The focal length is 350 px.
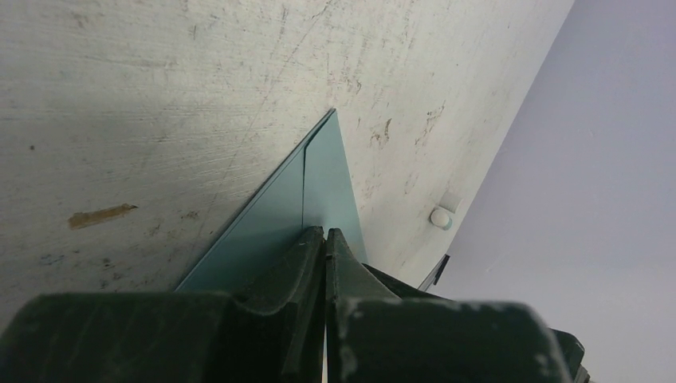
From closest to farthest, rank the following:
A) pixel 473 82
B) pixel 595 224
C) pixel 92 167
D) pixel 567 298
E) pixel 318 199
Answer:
pixel 92 167 < pixel 318 199 < pixel 473 82 < pixel 595 224 < pixel 567 298

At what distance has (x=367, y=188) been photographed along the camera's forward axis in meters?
0.184

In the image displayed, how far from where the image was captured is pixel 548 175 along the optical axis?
685 mm

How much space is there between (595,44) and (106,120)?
0.778 meters

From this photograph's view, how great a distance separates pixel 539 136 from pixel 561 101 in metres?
0.072

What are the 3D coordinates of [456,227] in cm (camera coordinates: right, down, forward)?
(24.9, 6.5, 71.3)

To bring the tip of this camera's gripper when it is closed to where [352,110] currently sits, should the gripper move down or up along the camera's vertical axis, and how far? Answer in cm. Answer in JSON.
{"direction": "up", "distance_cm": 4.9}

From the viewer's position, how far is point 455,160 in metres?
0.354

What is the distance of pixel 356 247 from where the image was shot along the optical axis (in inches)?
8.38

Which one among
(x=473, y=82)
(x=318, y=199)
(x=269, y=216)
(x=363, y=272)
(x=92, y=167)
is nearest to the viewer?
(x=92, y=167)

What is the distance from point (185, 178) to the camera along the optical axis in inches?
3.23

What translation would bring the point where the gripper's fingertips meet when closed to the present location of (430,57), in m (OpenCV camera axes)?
(0.052, -0.085, 0.020)

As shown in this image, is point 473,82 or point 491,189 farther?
point 491,189

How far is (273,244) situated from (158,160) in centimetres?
6.4

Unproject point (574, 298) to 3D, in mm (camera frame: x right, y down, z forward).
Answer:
(497, 215, 711)

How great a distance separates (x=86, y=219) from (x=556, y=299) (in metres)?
0.871

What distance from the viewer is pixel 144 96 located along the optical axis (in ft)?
0.213

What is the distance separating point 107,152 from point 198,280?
0.172 ft

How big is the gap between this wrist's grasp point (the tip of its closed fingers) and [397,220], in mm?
133

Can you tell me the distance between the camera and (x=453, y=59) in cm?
20.0

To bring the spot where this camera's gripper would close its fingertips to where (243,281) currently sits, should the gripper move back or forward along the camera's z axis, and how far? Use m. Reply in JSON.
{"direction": "back", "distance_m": 0.024}

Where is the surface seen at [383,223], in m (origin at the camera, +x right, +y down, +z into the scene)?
(0.034, 0.020, 0.242)

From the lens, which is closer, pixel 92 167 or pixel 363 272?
pixel 92 167

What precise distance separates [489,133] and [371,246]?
12.22 inches

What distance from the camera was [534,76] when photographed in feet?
1.969

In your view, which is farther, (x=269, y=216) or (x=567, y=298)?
(x=567, y=298)

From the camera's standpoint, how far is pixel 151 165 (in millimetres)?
73
